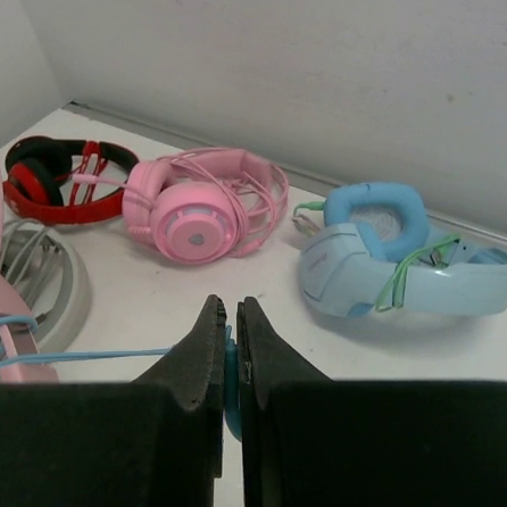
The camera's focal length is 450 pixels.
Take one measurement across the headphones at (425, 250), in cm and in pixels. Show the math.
Actual span ≈ 20.4 cm
Edge pixels: (304, 250), (501, 250)
Span in the image = 501 − 304 = 197 px
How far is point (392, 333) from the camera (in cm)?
46.6
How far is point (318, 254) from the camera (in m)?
0.446
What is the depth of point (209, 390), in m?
0.075
